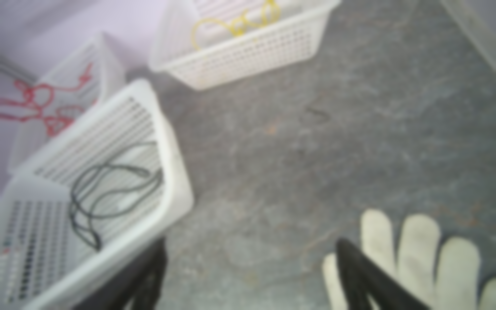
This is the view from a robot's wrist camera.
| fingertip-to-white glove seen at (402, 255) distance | 7.9 inches |
